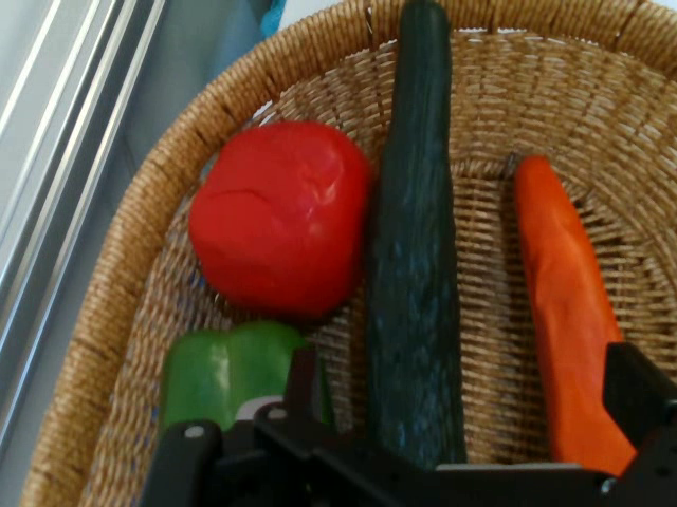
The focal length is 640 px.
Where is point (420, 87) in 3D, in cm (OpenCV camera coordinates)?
(3.0, -6.1, 23.7)

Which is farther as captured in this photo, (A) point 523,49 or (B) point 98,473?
(A) point 523,49

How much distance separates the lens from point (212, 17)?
0.67 metres

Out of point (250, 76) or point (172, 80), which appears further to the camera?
point (172, 80)

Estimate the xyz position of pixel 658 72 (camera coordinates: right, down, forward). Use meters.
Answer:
(0.120, -0.068, 0.242)

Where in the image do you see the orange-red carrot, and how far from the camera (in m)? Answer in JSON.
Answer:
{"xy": [567, 316], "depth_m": 0.236}

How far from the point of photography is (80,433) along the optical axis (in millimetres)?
222

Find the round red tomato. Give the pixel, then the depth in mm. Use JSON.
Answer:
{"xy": [280, 218], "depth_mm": 227}

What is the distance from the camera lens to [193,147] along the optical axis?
253 mm

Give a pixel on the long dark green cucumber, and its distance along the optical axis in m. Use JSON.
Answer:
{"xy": [416, 274], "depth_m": 0.222}

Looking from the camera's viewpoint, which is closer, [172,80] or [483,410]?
[483,410]

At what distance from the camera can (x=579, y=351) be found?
0.754 ft

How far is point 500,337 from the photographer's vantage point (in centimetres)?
26.4

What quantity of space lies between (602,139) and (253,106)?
14.7 cm

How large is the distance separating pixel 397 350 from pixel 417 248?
0.04 metres

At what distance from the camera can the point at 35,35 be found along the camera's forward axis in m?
0.44

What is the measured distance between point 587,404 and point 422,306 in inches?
2.59

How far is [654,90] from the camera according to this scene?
24.8cm

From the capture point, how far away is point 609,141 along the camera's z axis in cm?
26.9

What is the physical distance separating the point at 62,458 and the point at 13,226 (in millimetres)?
213
